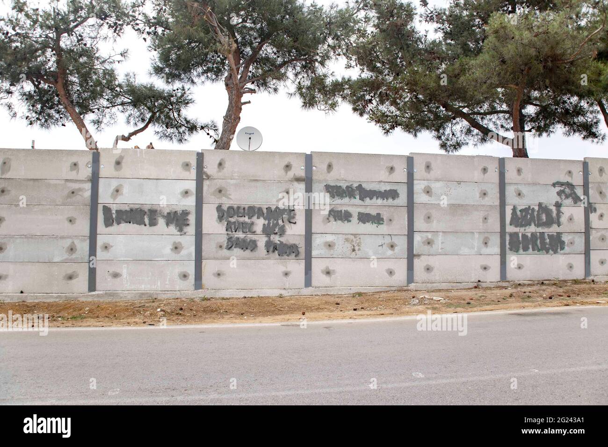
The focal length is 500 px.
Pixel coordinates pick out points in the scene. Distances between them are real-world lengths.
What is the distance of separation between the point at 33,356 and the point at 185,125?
12783mm

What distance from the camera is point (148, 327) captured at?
780cm

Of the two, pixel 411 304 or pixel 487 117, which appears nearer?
pixel 411 304

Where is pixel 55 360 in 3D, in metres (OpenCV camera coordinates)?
(-2.78, 1.53, 5.58)

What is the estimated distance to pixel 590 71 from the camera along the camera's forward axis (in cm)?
1350

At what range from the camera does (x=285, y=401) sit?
168 inches

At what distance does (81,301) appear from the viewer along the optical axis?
9.86 metres

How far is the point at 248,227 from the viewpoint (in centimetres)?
1057

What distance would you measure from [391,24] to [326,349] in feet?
42.2

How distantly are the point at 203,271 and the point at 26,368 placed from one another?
5253 millimetres

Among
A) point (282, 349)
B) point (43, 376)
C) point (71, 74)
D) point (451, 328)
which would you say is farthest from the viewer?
point (71, 74)

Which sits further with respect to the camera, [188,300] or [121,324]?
[188,300]

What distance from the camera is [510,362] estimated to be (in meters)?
5.50

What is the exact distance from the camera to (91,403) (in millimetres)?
4199

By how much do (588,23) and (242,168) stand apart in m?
10.4

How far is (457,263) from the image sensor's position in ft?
37.5

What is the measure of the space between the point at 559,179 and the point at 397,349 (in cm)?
829

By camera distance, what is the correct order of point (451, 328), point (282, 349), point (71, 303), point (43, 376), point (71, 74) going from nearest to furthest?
point (43, 376) < point (282, 349) < point (451, 328) < point (71, 303) < point (71, 74)

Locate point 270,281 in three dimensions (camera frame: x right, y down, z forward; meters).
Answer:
(-0.72, 1.23, 10.59)

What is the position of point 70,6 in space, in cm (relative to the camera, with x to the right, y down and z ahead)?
(-686, -638, 1470)

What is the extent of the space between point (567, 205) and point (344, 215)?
569 cm

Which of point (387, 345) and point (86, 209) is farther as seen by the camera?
point (86, 209)

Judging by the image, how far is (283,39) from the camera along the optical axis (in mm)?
14680
